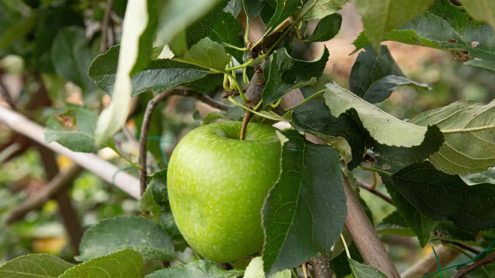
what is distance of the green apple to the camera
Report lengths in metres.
0.356
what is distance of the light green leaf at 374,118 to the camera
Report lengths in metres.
0.333
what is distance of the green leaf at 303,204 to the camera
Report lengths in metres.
0.322
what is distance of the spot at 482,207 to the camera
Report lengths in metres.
0.382
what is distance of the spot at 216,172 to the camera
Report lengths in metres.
0.358
